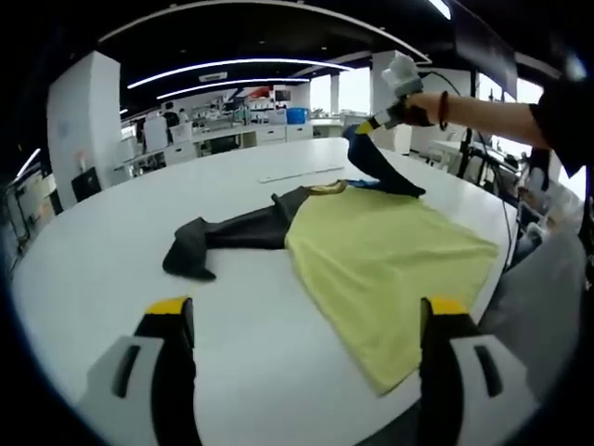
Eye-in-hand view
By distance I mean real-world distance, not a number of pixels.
distance pixel 209,251 to pixel 339,179	39.6 centimeters
the dark grey sleeve at 227,237 camera depth	31.4 centimeters
pixel 339,179 camera depth	54.8 centimeters
pixel 461,185 depth value	55.6 centimeters
direct distance the thin white strip at 297,174–the dark grey sleeve at 227,237	35.4 centimeters
the blue sleeve at 376,167 behind pixel 209,251 (depth)	13.5 centimeters
greater camera distance (pixel 363,72, the thin white strip at 297,174)	Pixel 363,72
pixel 205,214 range from camera	40.7 centimeters
